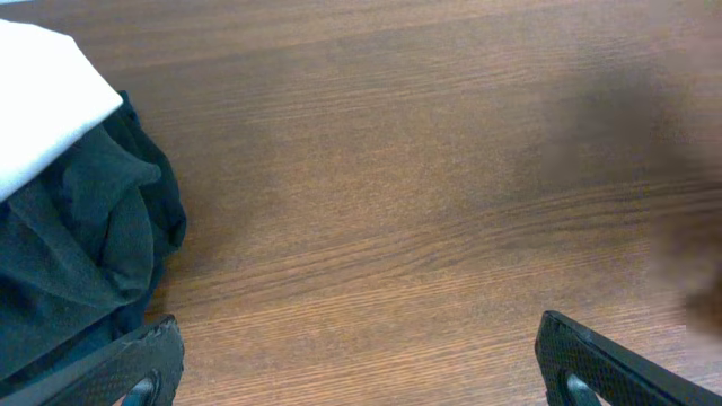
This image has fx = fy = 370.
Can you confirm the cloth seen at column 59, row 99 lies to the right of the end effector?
no
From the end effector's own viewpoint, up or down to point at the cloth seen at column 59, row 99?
up
